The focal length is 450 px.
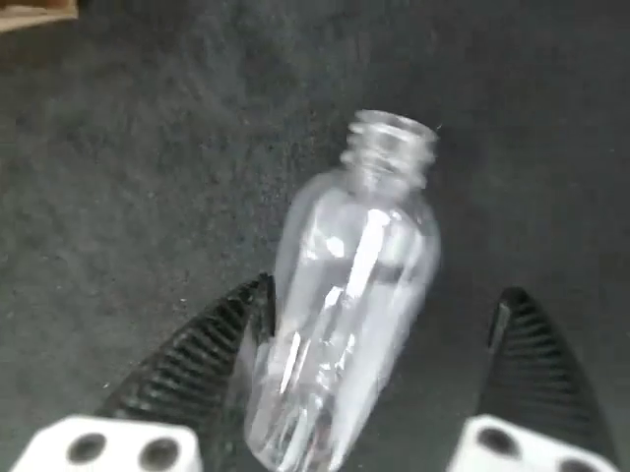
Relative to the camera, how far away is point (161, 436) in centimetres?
7.5

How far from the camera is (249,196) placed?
0.14m

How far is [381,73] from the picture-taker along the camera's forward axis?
121 millimetres

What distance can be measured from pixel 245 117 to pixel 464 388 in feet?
0.42

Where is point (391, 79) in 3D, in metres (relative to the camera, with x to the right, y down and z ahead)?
(0.022, -0.041, 0.121)

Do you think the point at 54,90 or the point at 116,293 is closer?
the point at 54,90

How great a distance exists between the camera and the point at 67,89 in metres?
0.13

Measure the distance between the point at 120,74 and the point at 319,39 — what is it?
0.06m

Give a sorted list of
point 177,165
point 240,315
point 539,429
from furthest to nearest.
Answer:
point 177,165 → point 240,315 → point 539,429

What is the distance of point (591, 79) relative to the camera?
11.8 cm

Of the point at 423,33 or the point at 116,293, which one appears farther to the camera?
the point at 116,293

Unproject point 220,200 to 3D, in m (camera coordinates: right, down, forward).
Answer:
(-0.028, -0.010, 0.141)

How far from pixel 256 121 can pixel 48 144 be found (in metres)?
0.07

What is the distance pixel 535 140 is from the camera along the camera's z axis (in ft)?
0.41

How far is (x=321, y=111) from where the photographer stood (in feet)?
0.41

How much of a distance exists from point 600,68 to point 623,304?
0.260 feet

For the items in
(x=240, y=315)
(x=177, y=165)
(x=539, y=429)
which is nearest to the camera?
(x=539, y=429)

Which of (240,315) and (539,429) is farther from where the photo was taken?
(240,315)

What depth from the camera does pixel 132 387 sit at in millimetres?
88

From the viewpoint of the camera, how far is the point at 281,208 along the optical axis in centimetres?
14.1

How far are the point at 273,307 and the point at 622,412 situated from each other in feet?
0.48

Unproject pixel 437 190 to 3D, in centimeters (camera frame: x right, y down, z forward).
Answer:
(3.8, -1.2, 13.5)

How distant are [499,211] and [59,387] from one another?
0.601 feet
